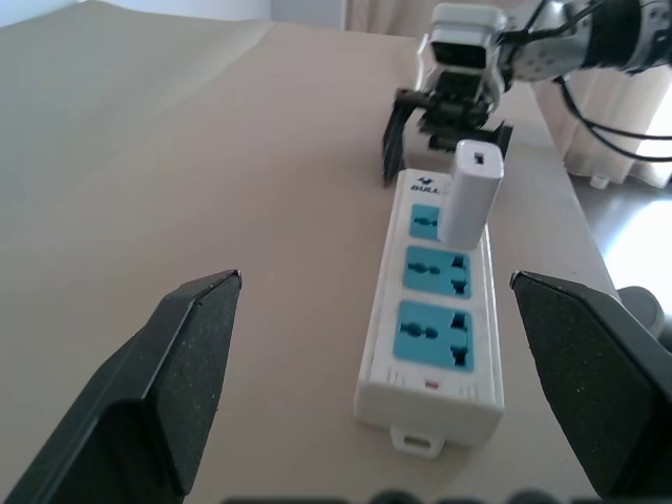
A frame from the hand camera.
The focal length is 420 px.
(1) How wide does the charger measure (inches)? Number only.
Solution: 0.9
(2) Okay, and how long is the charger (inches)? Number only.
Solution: 2.2
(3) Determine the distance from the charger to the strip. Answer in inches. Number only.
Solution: 2.4
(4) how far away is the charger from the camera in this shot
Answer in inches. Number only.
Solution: 7.8
